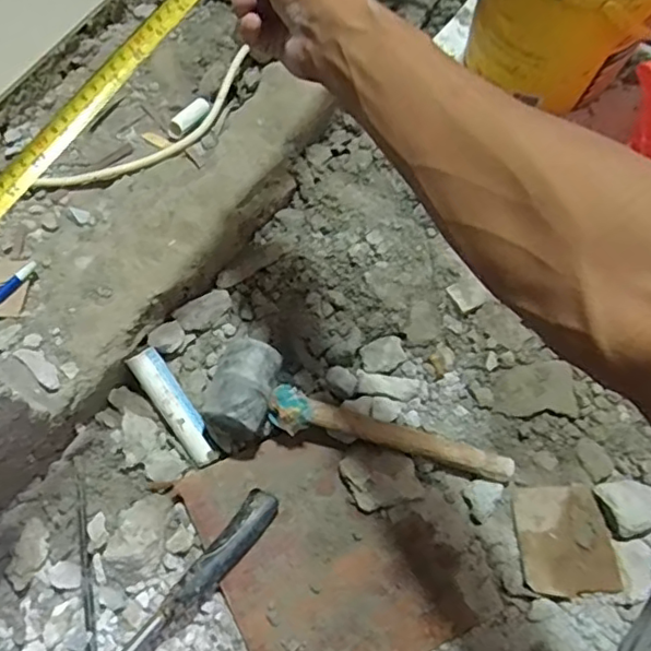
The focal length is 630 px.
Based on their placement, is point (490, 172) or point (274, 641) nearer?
point (490, 172)

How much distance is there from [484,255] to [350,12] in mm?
171

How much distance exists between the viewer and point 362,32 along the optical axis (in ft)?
1.27

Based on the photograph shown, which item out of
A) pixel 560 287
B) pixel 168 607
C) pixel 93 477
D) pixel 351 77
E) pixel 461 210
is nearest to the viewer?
pixel 560 287

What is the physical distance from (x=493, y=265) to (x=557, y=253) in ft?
0.12

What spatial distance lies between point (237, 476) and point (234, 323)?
0.563 feet

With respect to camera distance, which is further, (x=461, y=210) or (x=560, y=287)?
(x=461, y=210)

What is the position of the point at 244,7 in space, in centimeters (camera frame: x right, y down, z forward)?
(-6.0, -22.2, 45.3)

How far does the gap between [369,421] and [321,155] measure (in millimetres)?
328

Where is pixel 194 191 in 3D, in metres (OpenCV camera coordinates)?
(-0.146, -0.145, 0.685)

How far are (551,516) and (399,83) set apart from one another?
17.85 inches

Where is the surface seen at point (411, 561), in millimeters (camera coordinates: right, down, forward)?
(80, 230, 606)

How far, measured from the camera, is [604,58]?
0.67 metres

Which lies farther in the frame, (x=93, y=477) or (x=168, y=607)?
(x=93, y=477)

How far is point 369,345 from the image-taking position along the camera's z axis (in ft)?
2.28

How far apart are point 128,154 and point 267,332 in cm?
27.2

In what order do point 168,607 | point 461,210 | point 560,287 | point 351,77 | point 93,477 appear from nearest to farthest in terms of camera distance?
point 560,287, point 461,210, point 351,77, point 168,607, point 93,477

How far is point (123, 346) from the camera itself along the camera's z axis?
616 mm

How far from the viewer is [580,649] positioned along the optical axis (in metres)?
0.59

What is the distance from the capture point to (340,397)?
668 millimetres

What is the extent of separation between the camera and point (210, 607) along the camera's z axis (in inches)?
22.41

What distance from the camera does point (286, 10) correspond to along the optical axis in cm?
41.9

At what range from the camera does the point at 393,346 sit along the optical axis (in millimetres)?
684
